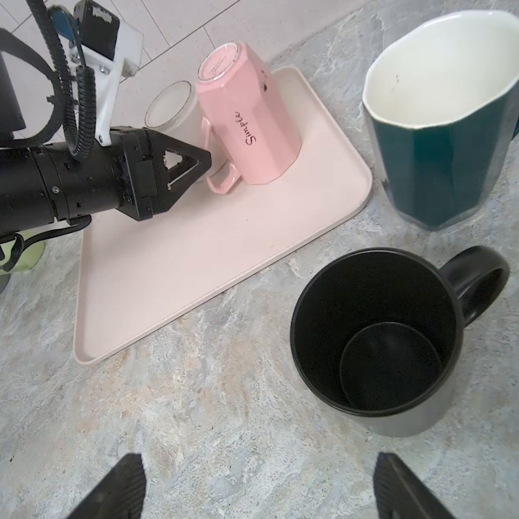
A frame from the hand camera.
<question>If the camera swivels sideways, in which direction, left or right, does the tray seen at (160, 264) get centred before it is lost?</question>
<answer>Left.</answer>
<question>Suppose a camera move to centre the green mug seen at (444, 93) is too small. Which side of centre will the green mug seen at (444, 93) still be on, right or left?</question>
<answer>Right.</answer>
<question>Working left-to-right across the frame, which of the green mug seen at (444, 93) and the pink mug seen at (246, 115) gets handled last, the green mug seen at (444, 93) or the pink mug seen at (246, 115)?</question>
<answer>The green mug.</answer>
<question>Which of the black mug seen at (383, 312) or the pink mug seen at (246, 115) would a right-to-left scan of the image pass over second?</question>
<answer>The pink mug.</answer>
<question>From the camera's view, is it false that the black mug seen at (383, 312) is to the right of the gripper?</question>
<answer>No.</answer>
